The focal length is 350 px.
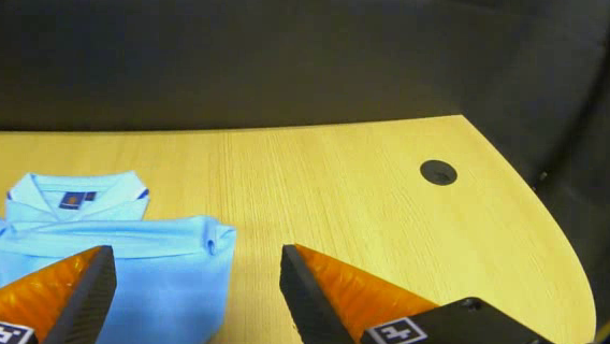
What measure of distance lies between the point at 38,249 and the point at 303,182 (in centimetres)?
31.0

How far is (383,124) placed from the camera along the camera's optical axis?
0.534 m

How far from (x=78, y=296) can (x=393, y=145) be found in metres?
0.451

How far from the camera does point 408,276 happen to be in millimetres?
323

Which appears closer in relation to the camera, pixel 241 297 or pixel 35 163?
pixel 241 297

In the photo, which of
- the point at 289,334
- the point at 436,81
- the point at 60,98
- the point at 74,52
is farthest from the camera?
the point at 436,81

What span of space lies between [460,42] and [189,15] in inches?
14.94

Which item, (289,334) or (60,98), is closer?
(289,334)

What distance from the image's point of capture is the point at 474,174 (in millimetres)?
453

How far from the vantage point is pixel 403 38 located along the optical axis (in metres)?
0.414

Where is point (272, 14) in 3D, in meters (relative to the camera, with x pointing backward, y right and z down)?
(-0.344, -0.028, -0.194)

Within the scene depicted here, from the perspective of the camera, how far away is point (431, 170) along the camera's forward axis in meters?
0.454

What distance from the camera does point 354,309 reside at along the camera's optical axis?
0.367ft

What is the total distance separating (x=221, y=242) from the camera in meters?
0.335

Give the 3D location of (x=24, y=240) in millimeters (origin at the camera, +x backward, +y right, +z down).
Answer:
(-277, -285, 104)

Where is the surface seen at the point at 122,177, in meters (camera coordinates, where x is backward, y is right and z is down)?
(-0.373, -0.214, 0.015)

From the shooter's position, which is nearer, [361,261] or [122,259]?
[122,259]

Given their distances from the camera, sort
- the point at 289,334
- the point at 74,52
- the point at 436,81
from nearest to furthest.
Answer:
the point at 289,334, the point at 74,52, the point at 436,81

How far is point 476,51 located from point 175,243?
1.646 ft

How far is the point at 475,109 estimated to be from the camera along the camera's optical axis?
1.862 ft

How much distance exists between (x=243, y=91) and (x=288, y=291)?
342 mm

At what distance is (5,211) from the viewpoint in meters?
0.295

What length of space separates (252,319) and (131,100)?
33.9cm
